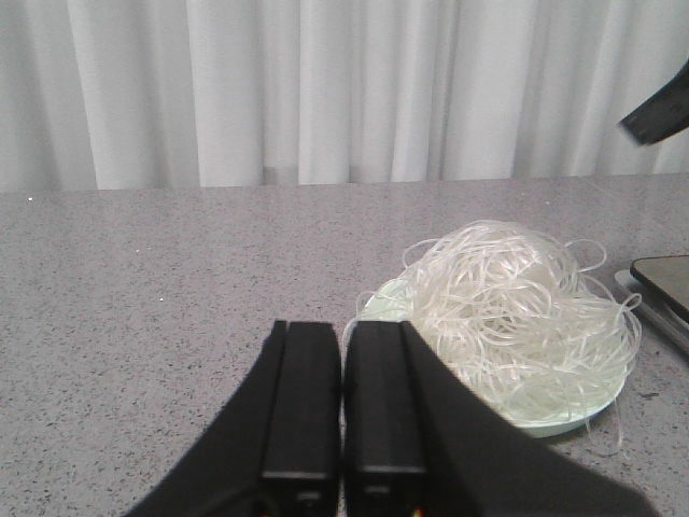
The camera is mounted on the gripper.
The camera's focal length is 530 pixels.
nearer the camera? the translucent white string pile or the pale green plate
The translucent white string pile
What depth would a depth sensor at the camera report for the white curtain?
0.646m
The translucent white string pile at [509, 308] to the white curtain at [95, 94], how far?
0.556m
